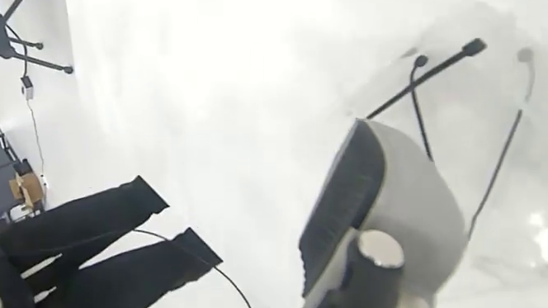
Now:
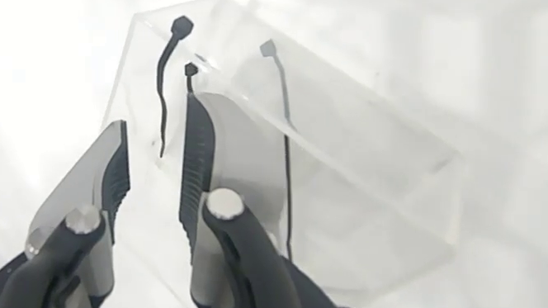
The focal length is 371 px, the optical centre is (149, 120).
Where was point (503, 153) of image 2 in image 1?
out of view
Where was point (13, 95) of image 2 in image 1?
[197, 33]
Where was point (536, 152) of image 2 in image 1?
out of view
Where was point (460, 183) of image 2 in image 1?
out of view
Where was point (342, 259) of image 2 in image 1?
[542, 236]
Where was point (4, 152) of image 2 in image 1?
[166, 80]
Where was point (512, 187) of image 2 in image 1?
out of view
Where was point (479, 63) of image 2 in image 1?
out of view
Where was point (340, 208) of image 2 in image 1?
out of view
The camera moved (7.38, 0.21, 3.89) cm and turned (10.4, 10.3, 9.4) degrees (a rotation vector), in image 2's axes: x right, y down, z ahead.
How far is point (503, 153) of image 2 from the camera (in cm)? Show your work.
Match in image 1: out of view, so can't triangulate
Depth by eye ≈ 9.5 cm
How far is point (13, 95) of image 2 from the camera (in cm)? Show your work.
Match in image 1: (197, 33)
Lens distortion: small
With the camera's turn undone = (197, 33) rotated by (-10.4, -10.3, -9.4) degrees = (121, 101)
Shift in x = 121 − 13 = 108 px
Pixels from centre = 121 − 149 = -28 px
Depth = (focal length × move right − pixels from centre × move ahead) / shift = (371 × 7.38 − (-28) × 3.89) / 108 = (2737.98 − (-108.92)) / 108 = 2846.9 / 108 = 26.4 cm
